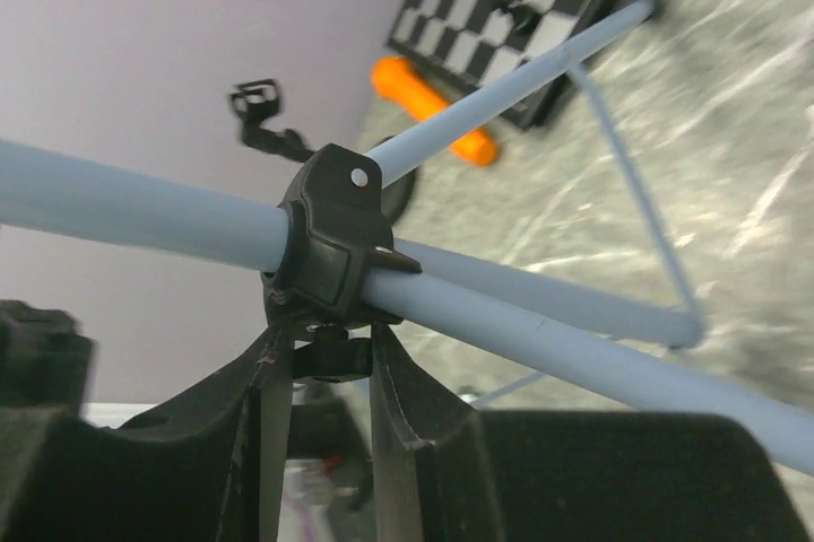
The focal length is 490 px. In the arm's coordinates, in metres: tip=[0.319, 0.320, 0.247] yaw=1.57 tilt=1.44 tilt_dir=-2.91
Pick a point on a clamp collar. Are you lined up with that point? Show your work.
Clamp collar: pixel (332, 243)
Where the gripper would land if it went straight down: (731, 397)
Gap right in the image ≈ 0.030 m (measured parallel to the ground, though from here the point appears left of the landing spot)
Gap up in the image ≈ 0.011 m
Image right, in the arm's axes = (cos(yaw), sin(yaw)) = (cos(1.57), sin(1.57)) = (0.001, 1.000)
Image up, in the arm's axes = (-sin(yaw), cos(yaw)) = (-1.000, 0.001)
Move = gap right × image right + gap up × image up = 0.030 × (0.001, 1.000) + 0.011 × (-1.000, 0.001) = (-0.011, 0.030) m
Target = tip + move = (0.319, 0.320) + (-0.011, 0.030) = (0.308, 0.350) m
Length of the move = √((-0.011)² + 0.030²) = 0.032 m
Lined up (within 0.02 m)? 0.032 ≥ 0.02, so no
